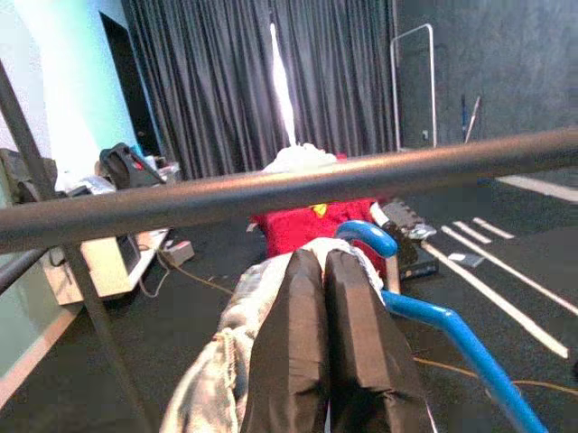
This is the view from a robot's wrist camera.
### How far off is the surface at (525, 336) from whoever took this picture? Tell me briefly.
Measured from the camera, the surface at (525, 336) is 125.4 cm away.

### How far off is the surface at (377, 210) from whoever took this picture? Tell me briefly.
Measured from the camera, the surface at (377, 210) is 129.3 cm away.

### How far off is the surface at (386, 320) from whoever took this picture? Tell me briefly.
Measured from the camera, the surface at (386, 320) is 7.0 cm away.

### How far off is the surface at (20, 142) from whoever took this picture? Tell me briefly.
Measured from the camera, the surface at (20, 142) is 52.4 cm away.

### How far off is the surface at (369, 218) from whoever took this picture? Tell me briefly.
Measured from the camera, the surface at (369, 218) is 130.8 cm away.

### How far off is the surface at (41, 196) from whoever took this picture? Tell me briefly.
Measured from the camera, the surface at (41, 196) is 54.6 cm away.

